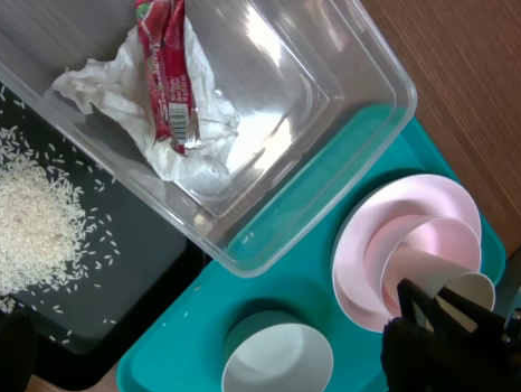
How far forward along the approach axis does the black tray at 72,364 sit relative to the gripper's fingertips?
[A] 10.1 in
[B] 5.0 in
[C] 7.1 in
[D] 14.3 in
[C] 7.1 in
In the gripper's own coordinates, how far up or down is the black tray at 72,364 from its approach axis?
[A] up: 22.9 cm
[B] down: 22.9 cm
[B] down: 22.9 cm
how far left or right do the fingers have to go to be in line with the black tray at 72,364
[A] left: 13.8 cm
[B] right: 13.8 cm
[A] left: 13.8 cm
